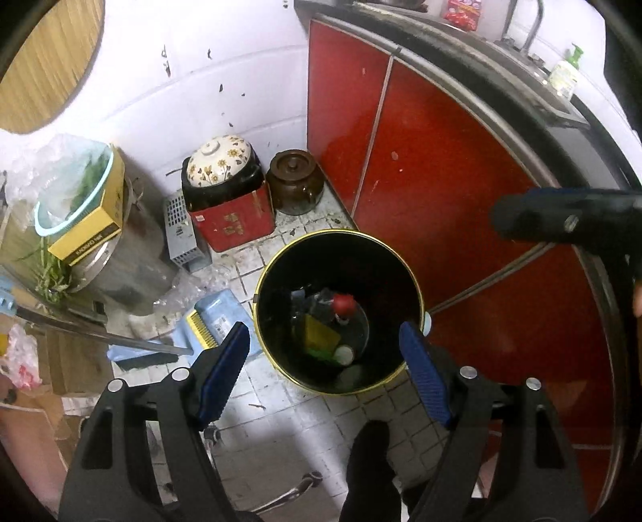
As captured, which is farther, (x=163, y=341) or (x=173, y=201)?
(x=173, y=201)

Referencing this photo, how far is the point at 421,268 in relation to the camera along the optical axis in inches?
21.67

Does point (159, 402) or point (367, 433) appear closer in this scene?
point (159, 402)

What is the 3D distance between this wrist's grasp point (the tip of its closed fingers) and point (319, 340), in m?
0.412

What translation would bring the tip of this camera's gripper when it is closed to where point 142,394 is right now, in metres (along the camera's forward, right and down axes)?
(-0.072, -0.062, 0.012)

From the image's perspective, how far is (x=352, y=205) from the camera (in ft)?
2.574

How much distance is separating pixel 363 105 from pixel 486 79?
0.358 m

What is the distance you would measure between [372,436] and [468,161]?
2.494ft

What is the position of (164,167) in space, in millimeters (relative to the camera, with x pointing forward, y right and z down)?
(721, -577, -340)

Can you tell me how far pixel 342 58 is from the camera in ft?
1.465

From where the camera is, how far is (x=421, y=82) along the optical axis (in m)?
0.299

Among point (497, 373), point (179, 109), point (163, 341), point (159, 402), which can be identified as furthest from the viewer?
point (163, 341)

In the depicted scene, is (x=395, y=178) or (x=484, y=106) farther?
(x=395, y=178)

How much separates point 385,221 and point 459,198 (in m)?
0.279

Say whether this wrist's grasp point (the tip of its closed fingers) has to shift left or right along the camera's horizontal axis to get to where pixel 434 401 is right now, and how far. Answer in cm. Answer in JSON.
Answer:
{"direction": "right", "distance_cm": 3.8}

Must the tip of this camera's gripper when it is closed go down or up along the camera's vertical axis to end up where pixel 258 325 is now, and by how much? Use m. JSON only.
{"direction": "down", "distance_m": 0.052}

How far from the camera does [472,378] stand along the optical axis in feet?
0.212

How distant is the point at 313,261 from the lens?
448 millimetres

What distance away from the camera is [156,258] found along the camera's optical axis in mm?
703

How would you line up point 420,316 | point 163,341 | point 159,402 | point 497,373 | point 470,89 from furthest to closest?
point 163,341 > point 497,373 > point 420,316 > point 470,89 > point 159,402

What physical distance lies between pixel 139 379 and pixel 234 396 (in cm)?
41.7

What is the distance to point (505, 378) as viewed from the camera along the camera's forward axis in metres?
0.356

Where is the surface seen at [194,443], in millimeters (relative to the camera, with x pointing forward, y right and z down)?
(43, -33, 47)

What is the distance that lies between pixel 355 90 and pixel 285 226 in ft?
1.961

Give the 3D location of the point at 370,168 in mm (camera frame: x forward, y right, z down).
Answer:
(585, 123, -233)

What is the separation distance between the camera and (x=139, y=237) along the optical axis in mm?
607

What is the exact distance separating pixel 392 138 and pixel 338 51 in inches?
10.94
